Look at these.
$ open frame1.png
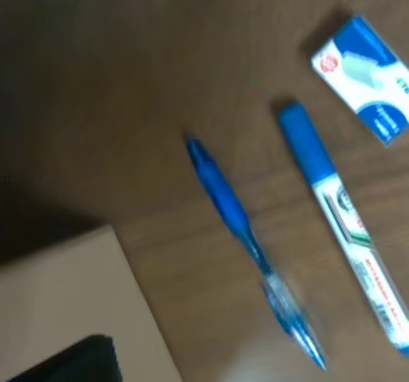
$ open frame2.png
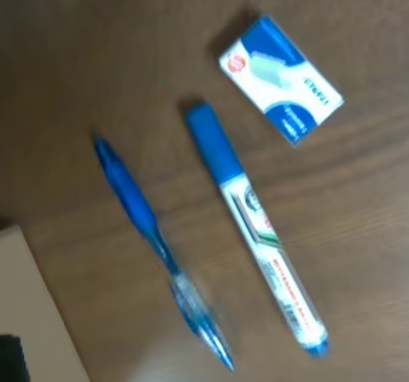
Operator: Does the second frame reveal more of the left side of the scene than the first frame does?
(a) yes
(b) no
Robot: b
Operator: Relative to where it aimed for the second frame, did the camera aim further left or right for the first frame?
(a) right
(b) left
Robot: b
